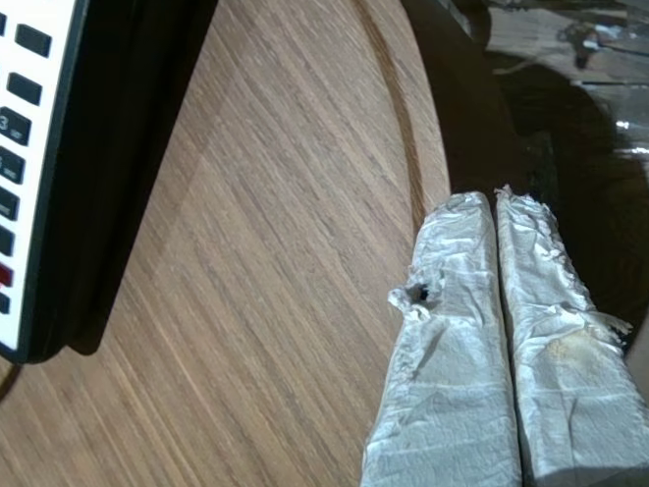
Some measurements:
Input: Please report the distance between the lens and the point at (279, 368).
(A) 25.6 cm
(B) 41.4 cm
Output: (A)
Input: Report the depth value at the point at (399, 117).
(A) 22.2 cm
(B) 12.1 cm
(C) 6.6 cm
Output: (A)
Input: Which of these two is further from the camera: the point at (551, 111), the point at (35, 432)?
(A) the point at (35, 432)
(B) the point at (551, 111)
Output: (B)
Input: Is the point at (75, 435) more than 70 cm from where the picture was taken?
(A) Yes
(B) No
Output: (B)
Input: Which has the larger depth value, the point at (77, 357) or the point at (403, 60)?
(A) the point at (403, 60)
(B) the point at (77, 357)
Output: (B)
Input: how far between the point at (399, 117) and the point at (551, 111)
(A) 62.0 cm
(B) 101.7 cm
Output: (A)
